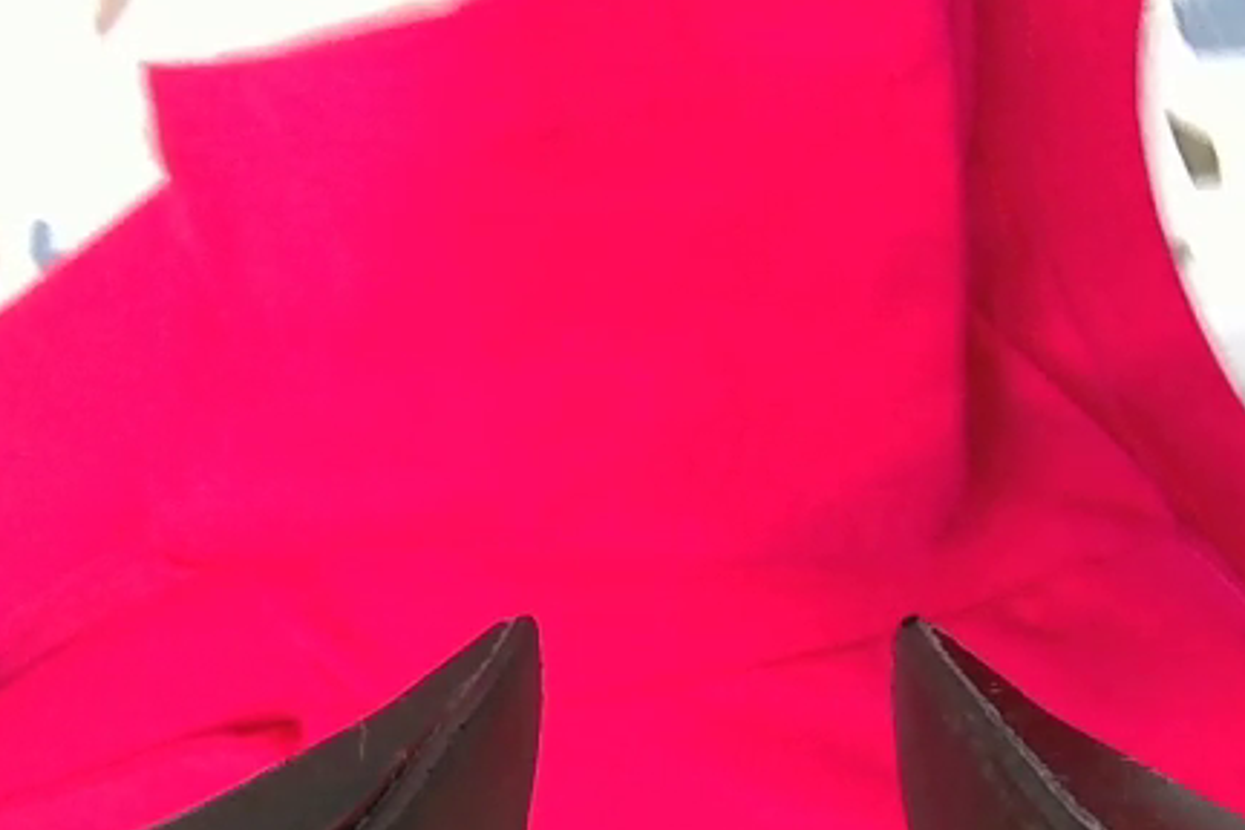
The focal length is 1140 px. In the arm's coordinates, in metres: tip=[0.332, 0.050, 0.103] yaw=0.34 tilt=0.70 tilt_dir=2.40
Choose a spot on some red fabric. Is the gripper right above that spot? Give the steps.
Red fabric: pixel (695, 301)
Going straight down, the gripper lands at: (864, 502)
Offset right in the image: about -0.031 m
Offset up in the image: about 0.038 m
Image right, in the arm's axes = (cos(yaw), sin(yaw)) = (cos(0.34), sin(0.34)) = (0.943, 0.333)
Image up, in the arm's axes = (-sin(yaw), cos(yaw)) = (-0.333, 0.943)
Move = offset right * image right + offset up * image up = -0.031 * (0.943, 0.333) + 0.038 * (-0.333, 0.943) = (-0.042, 0.026) m
Goal = tip + move = (0.332, 0.050) + (-0.042, 0.026) = (0.290, 0.076) m
Distance to move = sqrt((-0.042)^2 + 0.026^2) = 0.049 m
Lined up (within 0.02 m)? 0.049 >= 0.02, so no
